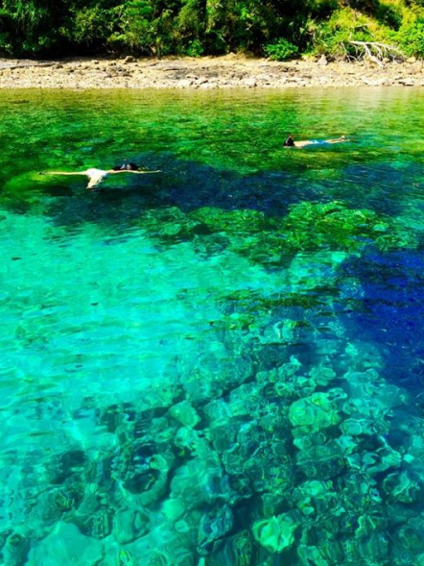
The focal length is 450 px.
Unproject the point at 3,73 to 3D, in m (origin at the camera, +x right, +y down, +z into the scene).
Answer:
(-14.17, -14.20, 30.71)

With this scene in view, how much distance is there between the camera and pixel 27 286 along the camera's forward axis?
655 centimetres

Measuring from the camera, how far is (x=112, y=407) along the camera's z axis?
4357 millimetres

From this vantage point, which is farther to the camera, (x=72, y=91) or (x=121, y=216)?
(x=72, y=91)

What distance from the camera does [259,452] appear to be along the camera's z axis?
3.82m

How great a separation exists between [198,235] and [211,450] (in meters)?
4.98

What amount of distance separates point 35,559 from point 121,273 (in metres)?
4.42

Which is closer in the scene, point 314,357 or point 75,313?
point 314,357

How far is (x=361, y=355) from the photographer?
502 centimetres

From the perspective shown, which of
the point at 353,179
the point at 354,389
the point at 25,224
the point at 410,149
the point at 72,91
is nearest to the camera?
the point at 354,389

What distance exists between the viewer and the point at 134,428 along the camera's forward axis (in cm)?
410

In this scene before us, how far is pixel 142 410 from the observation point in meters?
4.32

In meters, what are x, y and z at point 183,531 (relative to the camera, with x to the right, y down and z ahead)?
(-0.20, 1.75, 3.20)

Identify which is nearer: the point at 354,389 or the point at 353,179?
the point at 354,389

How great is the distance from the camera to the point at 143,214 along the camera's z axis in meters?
9.23

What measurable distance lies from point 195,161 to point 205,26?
27.0 metres

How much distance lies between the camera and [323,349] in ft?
16.9

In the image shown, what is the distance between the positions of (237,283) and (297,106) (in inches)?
723

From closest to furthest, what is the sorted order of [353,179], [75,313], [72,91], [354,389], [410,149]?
[354,389] < [75,313] < [353,179] < [410,149] < [72,91]

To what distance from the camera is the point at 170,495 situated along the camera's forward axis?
346cm

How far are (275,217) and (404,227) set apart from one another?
2411 mm

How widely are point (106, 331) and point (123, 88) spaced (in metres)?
27.3

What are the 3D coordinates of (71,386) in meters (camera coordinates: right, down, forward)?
(-1.44, 1.06, 4.66)
